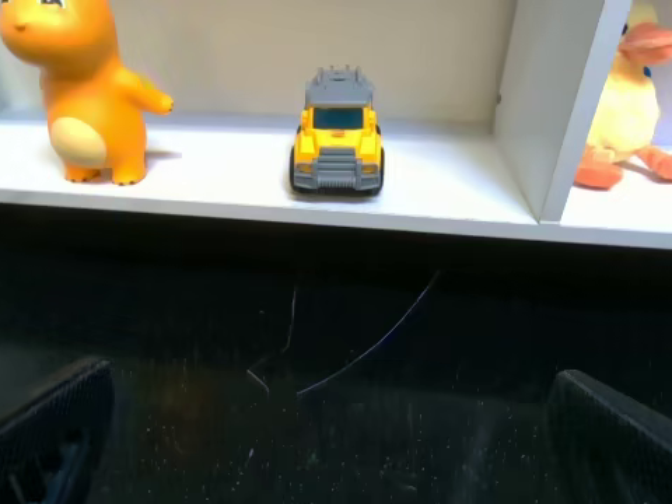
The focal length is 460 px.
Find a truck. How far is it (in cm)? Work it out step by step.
Position in the image: (338, 133)
Edges: (299, 127), (380, 132)
Span in pixels = √((380 − 299)² + (132 − 127)²) = 81 px
Real span ≈ 5.2 cm
Distance from the camera = focal length × real span / span in pixels = 460 × 5.2 / 81 = 29.5 cm
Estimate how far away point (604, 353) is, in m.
0.31
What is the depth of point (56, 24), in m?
0.26
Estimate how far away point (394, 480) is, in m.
0.24
